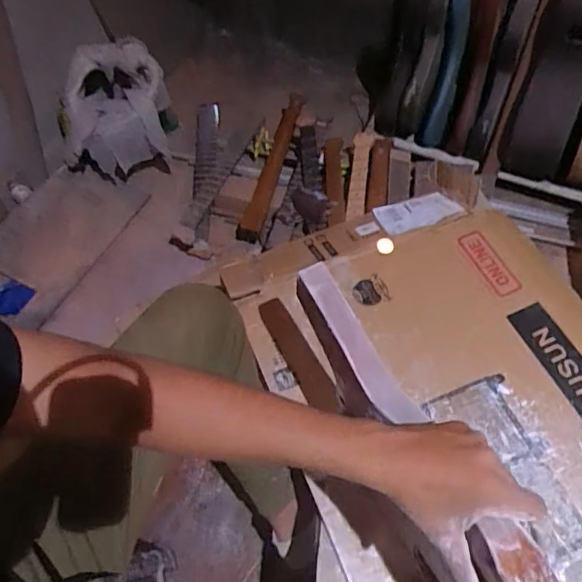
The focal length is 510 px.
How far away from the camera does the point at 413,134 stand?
5.019ft

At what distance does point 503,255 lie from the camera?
34.68 inches

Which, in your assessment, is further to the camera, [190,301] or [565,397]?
[565,397]

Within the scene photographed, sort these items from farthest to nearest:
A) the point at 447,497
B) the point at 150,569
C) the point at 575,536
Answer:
the point at 150,569
the point at 575,536
the point at 447,497

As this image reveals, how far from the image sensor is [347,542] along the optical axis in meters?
0.663

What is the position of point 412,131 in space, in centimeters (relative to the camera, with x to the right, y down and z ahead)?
(36.6, -48.1, 153.0)

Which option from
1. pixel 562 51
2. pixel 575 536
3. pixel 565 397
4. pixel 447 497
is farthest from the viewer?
pixel 562 51

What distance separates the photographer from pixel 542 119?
1.355 metres

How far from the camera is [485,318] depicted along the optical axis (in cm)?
83.2

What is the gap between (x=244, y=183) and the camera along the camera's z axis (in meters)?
1.472

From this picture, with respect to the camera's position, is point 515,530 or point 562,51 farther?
point 562,51

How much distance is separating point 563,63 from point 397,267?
2.645 feet

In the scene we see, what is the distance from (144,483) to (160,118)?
3.518ft

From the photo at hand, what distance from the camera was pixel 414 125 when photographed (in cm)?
151.4

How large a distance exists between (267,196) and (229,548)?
2.939ft

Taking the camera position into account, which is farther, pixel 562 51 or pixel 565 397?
pixel 562 51

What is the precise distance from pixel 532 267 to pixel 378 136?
0.799m

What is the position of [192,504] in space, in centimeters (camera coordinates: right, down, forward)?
(-20.9, 45.2, 107.0)

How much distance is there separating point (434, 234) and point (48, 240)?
3.406 ft

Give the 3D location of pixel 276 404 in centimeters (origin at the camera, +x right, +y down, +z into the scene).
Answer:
(-1.3, 9.6, 43.1)

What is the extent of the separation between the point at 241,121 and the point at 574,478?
167.6cm

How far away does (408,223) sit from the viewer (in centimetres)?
95.2

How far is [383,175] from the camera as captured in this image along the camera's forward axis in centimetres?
141.3
